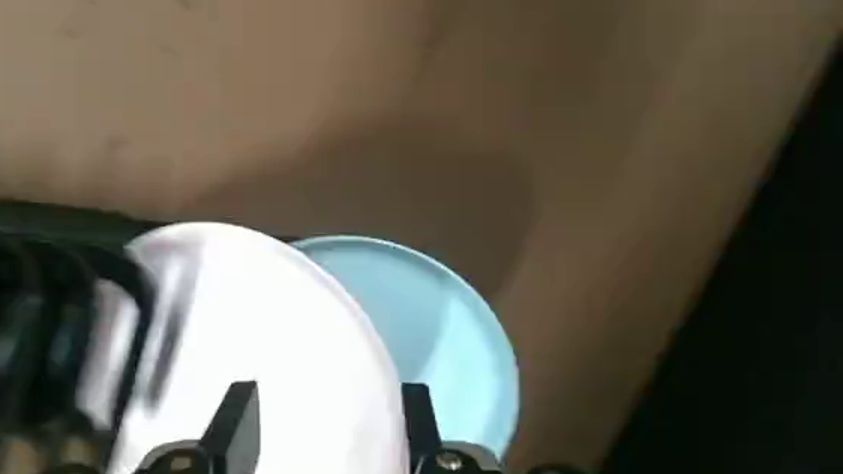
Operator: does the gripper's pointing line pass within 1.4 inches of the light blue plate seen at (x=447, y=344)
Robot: no
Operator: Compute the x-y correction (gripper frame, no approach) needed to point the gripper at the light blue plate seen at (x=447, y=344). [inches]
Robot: 2 inches right; 2 inches down
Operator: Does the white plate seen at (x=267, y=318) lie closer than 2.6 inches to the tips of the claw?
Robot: no
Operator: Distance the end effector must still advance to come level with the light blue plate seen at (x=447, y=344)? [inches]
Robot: around 7 inches
